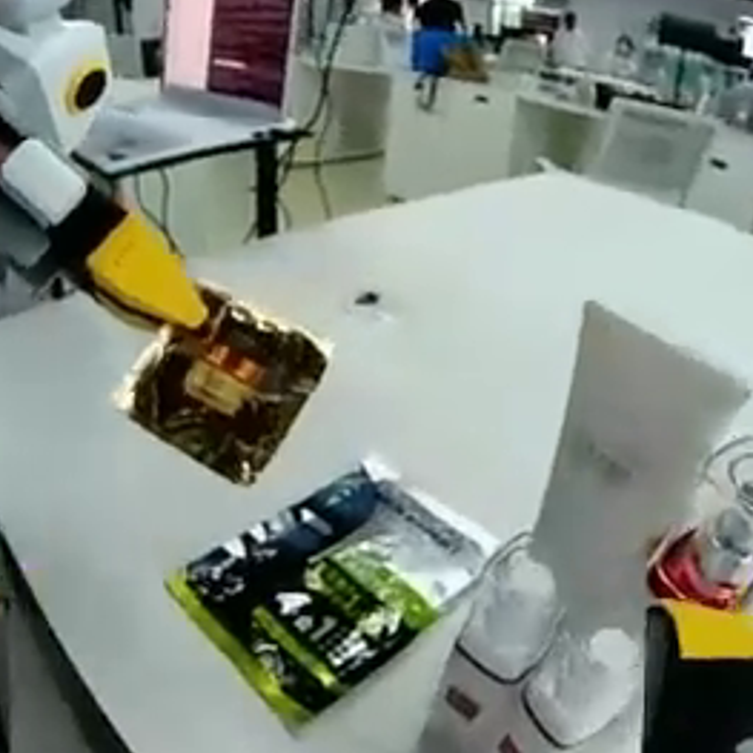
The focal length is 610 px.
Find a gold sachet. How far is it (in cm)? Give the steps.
Location: (216, 387)
Endpoints: (156, 339), (293, 422)
Apparent size = sqrt((293 - 156)**2 + (422 - 339)**2) = 160 px
Actual size ~ 6.3 cm
Distance from the camera = focal length * actual size / apparent size = 610 * 6.3 / 160 = 24.0 cm
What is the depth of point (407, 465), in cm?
38.9
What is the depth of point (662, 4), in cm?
427.5
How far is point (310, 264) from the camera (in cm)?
67.7
